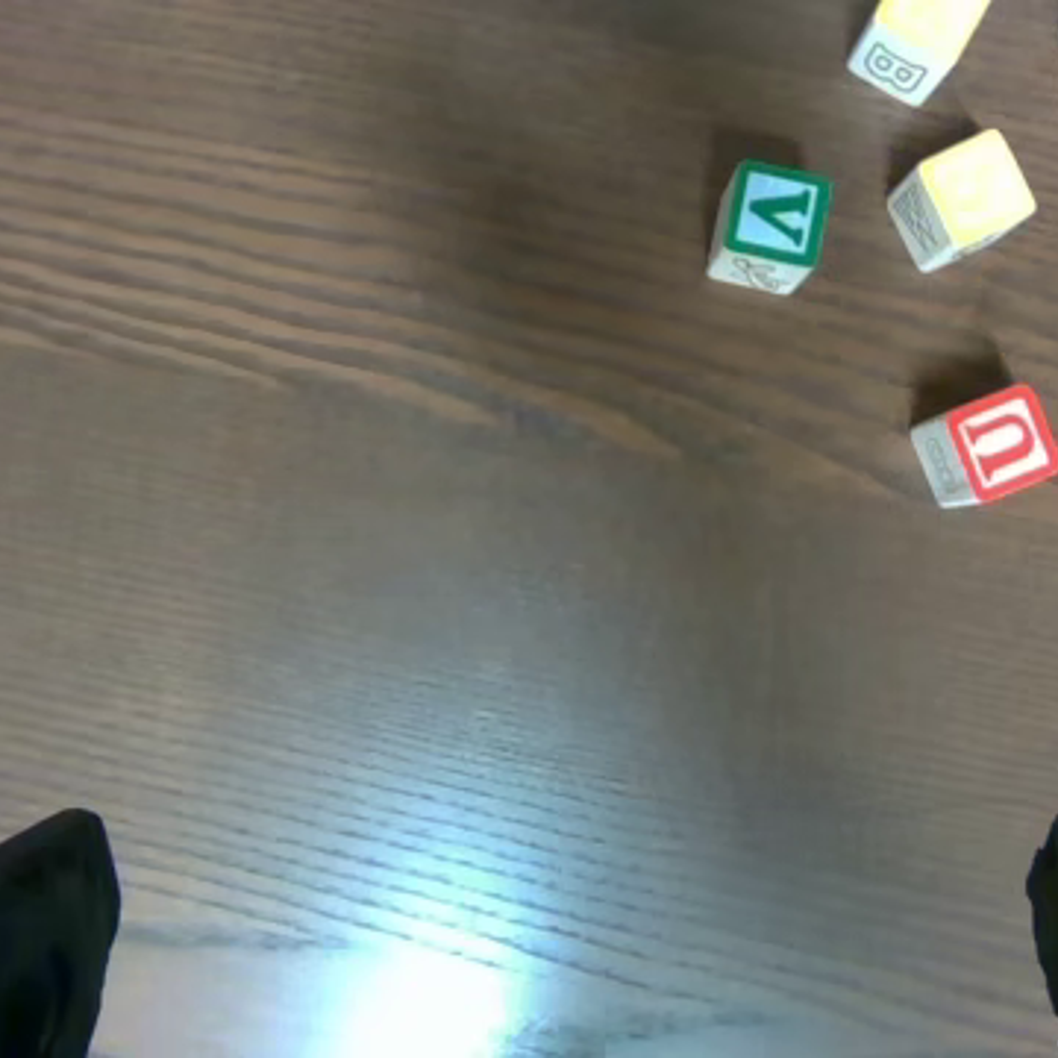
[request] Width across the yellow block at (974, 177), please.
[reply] ~1.1in
